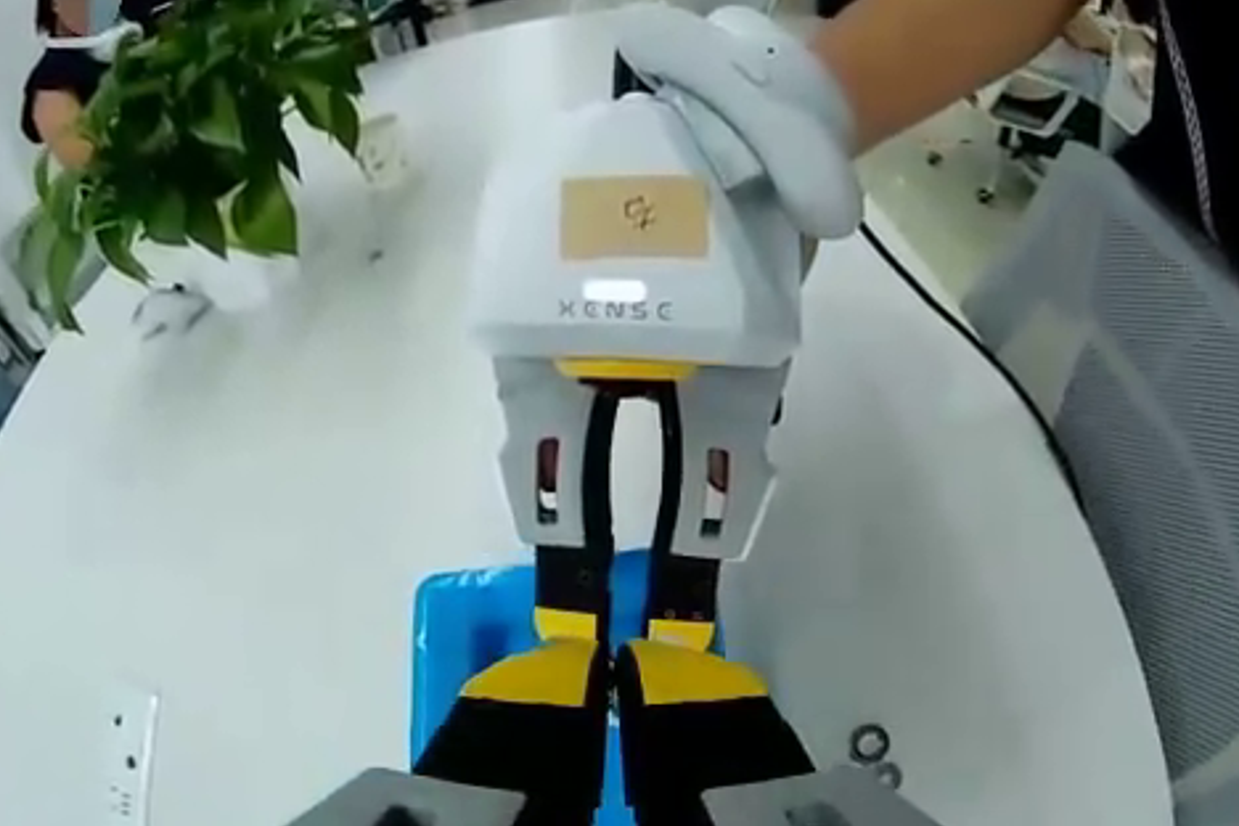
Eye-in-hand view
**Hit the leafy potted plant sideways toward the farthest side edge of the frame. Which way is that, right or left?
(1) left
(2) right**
2

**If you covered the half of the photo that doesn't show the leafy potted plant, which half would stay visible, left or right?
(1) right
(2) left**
2

